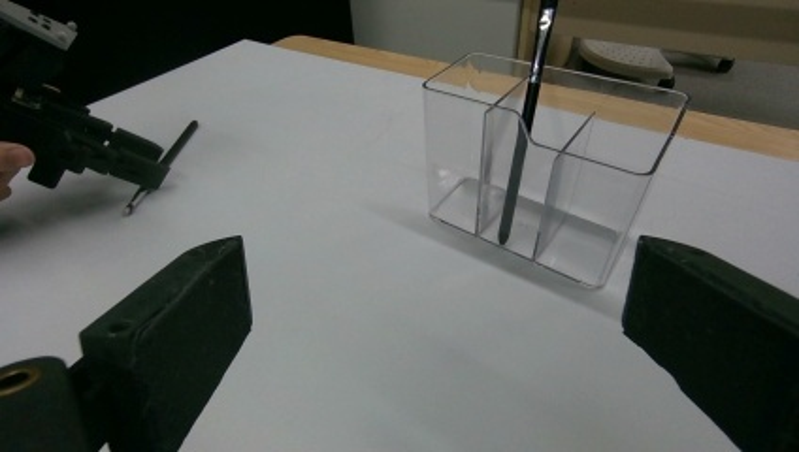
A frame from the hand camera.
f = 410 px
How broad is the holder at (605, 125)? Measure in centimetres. 12.5
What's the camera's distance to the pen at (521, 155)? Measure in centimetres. 21.7
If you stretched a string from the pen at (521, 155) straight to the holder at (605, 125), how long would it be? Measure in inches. 2.5
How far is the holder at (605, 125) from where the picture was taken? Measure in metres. 0.239
